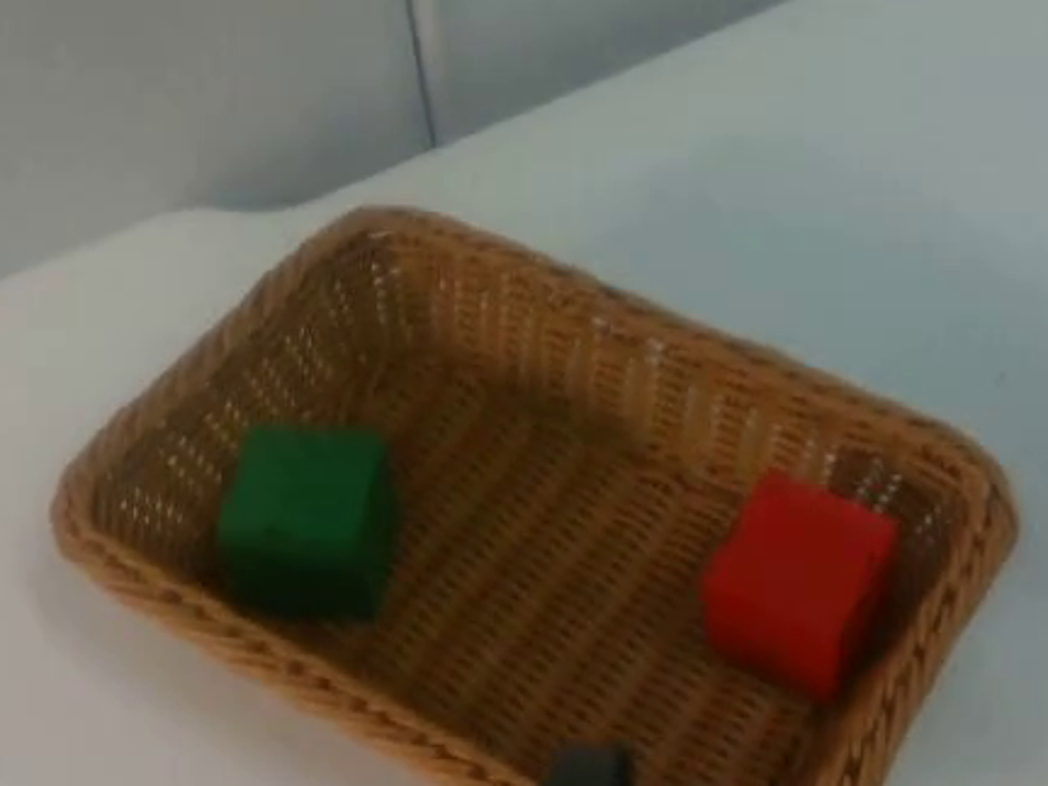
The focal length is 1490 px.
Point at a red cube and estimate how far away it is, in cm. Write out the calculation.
Location: (796, 582)
Endpoints: (755, 669), (834, 496)
Size in the image = √((834 − 755)² + (669 − 496)²) = 190 px
Actual size ≈ 6.5 cm
Depth = focal length × actual size / size in the image = 1490 × 6.5 / 190 = 51.0 cm
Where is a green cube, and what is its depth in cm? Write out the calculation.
Location: (310, 517)
Endpoints: (306, 429), (306, 619)
Size in the image = 619 − 429 = 190 px
Actual size ≈ 6.7 cm
Depth = focal length × actual size / size in the image = 1490 × 6.7 / 190 = 52.5 cm
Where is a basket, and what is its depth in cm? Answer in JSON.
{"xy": [579, 436], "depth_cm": 58.5}
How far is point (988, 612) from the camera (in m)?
0.543
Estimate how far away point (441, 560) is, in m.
0.551
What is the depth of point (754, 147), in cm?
70.9
